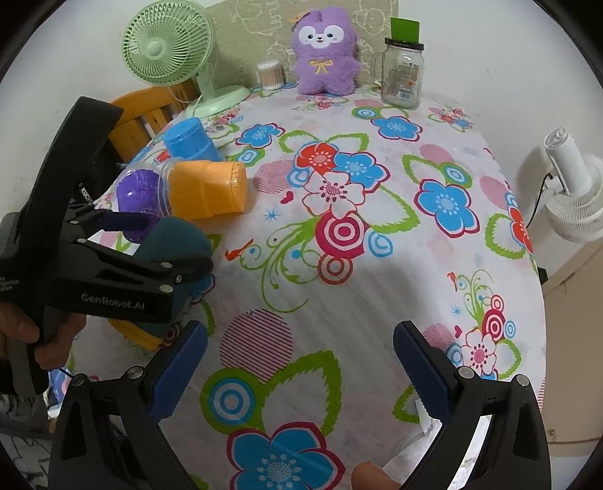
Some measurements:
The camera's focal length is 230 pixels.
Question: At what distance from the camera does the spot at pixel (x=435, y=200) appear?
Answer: Estimated at 0.214 m.

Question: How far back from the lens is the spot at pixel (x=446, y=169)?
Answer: Somewhere near 0.238 m.

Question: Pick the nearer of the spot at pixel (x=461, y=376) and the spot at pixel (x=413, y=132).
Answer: The spot at pixel (x=461, y=376) is nearer.

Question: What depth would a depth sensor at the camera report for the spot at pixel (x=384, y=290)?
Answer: About 0.173 m from the camera.

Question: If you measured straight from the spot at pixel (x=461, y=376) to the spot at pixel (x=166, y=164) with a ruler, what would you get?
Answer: The distance is about 0.267 m.

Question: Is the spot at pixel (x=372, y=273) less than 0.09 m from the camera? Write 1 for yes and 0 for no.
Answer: 0

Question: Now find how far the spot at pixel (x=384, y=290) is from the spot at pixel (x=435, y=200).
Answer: roughly 0.125 m

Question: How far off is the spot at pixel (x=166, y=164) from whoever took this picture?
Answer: Maybe 0.190 m.

